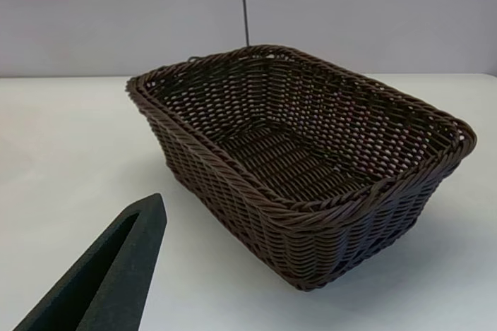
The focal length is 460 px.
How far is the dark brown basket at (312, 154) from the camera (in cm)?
46.7
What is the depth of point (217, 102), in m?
0.511
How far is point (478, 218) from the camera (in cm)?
43.3
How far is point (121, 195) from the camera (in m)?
0.475
